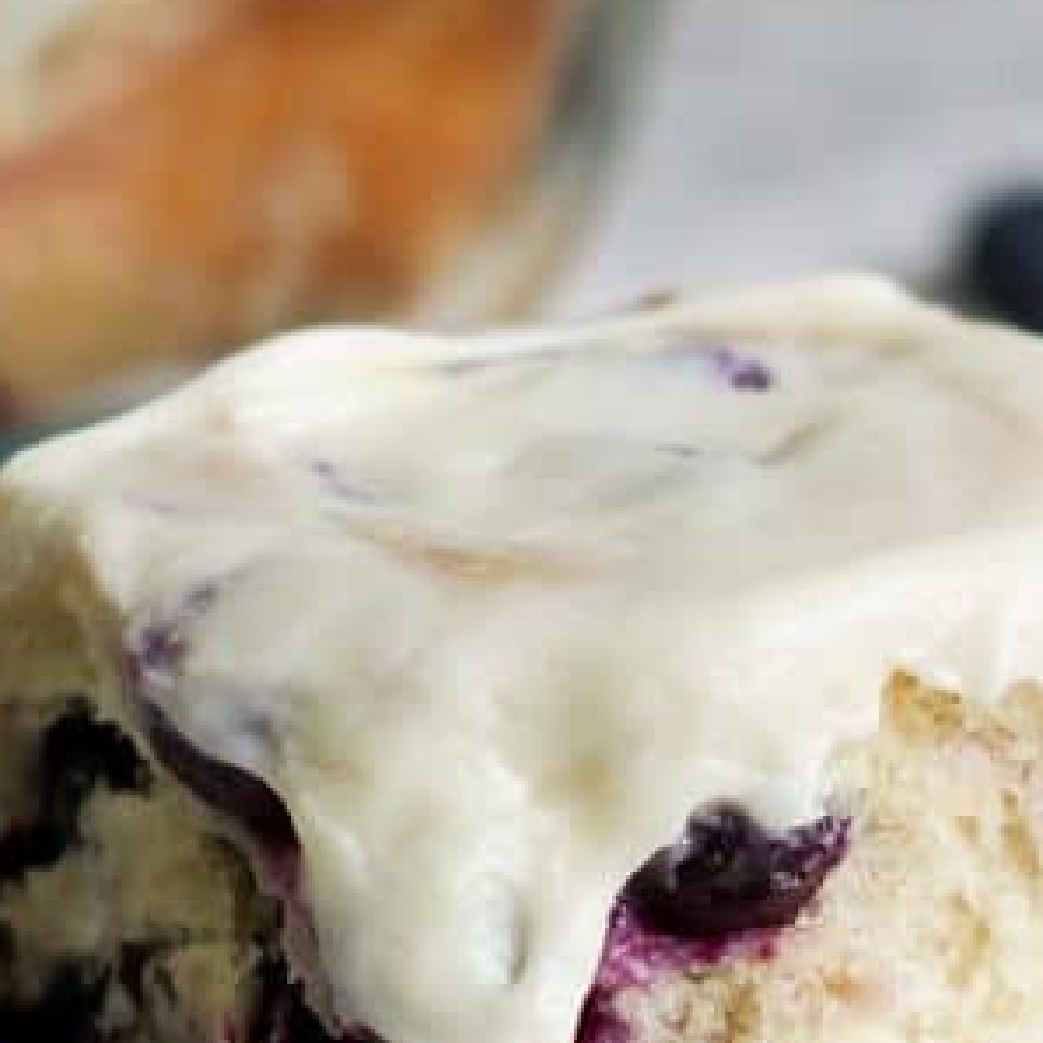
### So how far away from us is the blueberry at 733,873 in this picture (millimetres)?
About 399 mm.

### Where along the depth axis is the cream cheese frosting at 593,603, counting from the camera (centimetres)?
39.9 cm or so.

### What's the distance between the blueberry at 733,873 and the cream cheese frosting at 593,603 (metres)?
My estimate is 0.019 m.

